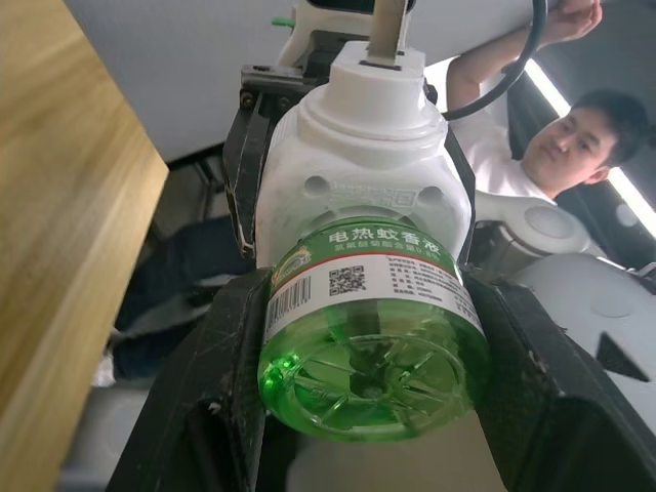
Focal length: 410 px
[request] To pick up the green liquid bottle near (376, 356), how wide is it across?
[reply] 0.036 m
